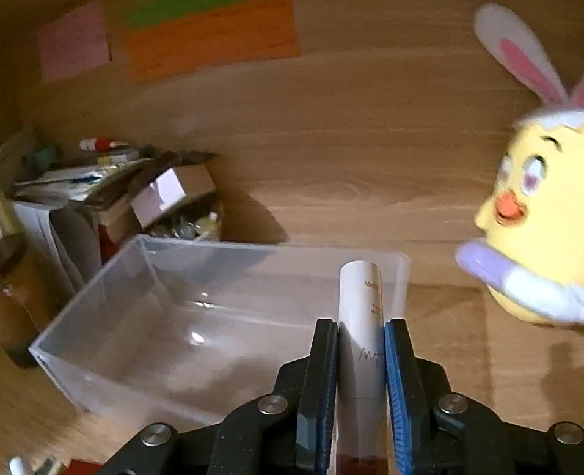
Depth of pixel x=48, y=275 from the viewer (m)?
~0.362 m
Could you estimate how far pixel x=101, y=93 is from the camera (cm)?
~42.4 cm
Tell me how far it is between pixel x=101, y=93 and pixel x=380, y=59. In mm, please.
~349 mm
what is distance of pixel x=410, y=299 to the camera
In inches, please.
~13.3 in
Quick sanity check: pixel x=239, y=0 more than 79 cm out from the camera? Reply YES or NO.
NO
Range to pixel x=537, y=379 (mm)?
~228 mm
